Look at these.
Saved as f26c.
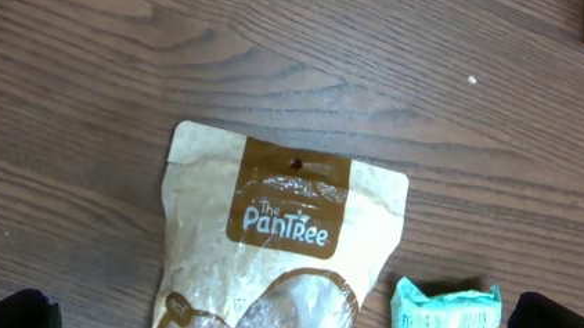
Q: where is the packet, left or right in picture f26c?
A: Right.
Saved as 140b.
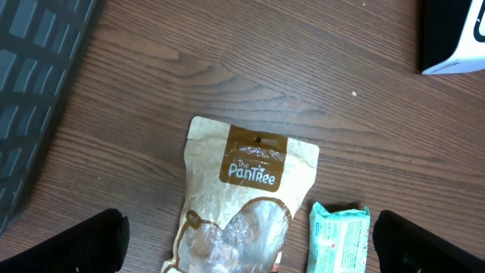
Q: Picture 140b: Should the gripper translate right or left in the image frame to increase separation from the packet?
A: Left.
